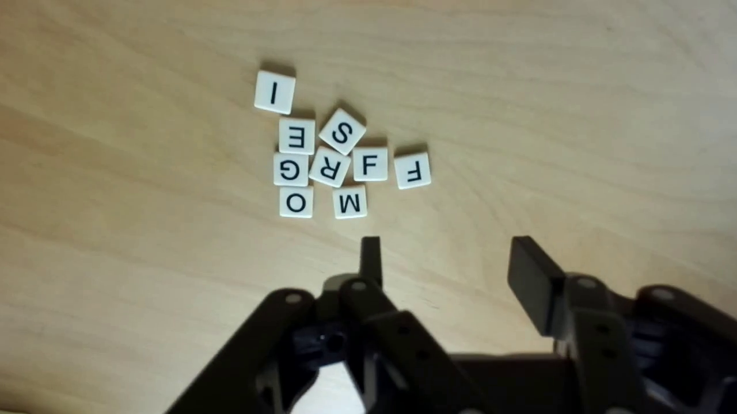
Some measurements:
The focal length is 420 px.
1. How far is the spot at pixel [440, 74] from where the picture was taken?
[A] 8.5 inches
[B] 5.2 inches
A
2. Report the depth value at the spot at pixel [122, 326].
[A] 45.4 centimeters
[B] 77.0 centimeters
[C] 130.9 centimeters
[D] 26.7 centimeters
D
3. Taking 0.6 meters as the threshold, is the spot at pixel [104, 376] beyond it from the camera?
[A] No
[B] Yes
A
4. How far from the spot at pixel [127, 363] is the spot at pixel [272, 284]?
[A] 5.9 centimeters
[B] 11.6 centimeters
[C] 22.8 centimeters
B
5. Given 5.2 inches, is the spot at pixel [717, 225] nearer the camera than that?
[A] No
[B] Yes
A
